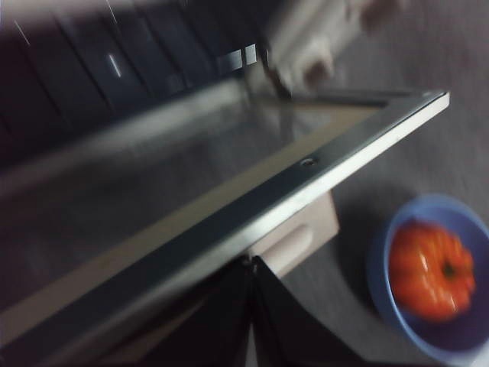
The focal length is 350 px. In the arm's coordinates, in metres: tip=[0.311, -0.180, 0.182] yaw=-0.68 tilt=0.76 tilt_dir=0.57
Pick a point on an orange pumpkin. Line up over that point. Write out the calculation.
Orange pumpkin: pixel (430, 263)
Spot straight below the gripper: (193, 290)
Gap right in the picture: about 0.184 m
Gap up in the picture: about 0.022 m
Picture right, in the arm's axes = (cos(yaw), sin(yaw)) = (cos(-0.68), sin(-0.68)) = (0.778, -0.629)
Picture up, in the arm's axes = (-sin(yaw), cos(yaw)) = (0.629, 0.778)
Move = gap right * picture right + gap up * picture up = 0.184 * (0.778, -0.629) + 0.022 * (0.629, 0.778) = (0.157, -0.099) m
Target = tip + move = (0.311, -0.180) + (0.157, -0.099) = (0.468, -0.279) m
Length of the move = sqrt(0.157^2 + (-0.099)^2) = 0.186 m
Lined up before the move (within 0.02 m)? 0.186 >= 0.02, so no
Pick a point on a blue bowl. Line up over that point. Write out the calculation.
Blue bowl: pixel (454, 342)
Spot straight below the gripper: (193, 290)
Gap right in the picture: about 0.223 m
Gap up in the picture: about -0.041 m
Picture right, in the arm's axes = (cos(yaw), sin(yaw)) = (cos(-0.68), sin(-0.68)) = (0.778, -0.629)
Picture up, in the arm's axes = (-sin(yaw), cos(yaw)) = (0.629, 0.778)
Move = gap right * picture right + gap up * picture up = 0.223 * (0.778, -0.629) + (-0.041) * (0.629, 0.778) = (0.148, -0.172) m
Target = tip + move = (0.311, -0.180) + (0.148, -0.172) = (0.459, -0.352) m
Length of the move = sqrt(0.148^2 + (-0.172)^2) = 0.227 m
Lined up before the move (within 0.02 m)? 0.227 >= 0.02, so no
